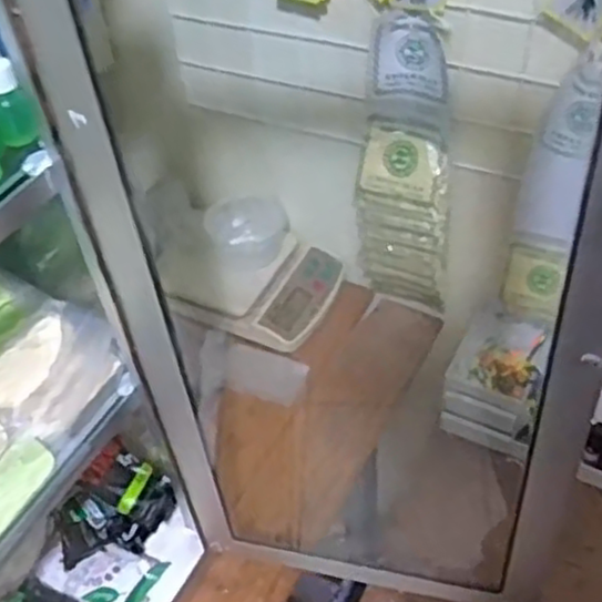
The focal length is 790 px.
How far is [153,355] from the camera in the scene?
527 mm

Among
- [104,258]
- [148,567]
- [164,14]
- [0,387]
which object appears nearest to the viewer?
[104,258]

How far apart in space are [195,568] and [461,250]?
0.452 meters

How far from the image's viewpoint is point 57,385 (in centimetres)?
57.3

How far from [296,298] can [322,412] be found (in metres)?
0.143

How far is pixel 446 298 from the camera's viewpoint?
0.972 meters

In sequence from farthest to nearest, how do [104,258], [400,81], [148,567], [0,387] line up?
[400,81], [148,567], [0,387], [104,258]

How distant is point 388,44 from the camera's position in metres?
0.766

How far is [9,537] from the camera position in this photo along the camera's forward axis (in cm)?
52.3

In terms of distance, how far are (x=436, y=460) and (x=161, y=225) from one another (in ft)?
1.430

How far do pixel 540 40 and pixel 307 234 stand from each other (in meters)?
0.388

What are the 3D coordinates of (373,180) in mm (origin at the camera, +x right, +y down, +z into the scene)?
(77, -130, 849)

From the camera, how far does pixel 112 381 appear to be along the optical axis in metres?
0.599

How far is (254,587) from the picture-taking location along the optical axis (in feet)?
2.457

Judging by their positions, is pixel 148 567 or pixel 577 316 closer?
pixel 577 316

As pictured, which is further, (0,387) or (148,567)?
(148,567)

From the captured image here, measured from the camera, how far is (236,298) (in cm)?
93.9

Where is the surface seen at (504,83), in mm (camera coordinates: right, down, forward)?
(191, -204, 742)

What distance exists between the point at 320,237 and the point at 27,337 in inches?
18.95

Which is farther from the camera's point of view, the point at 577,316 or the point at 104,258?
the point at 104,258

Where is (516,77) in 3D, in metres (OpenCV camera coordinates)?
(0.198, -0.207, 0.731)

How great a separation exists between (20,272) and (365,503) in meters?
0.640

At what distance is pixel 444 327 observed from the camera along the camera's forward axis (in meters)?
0.984
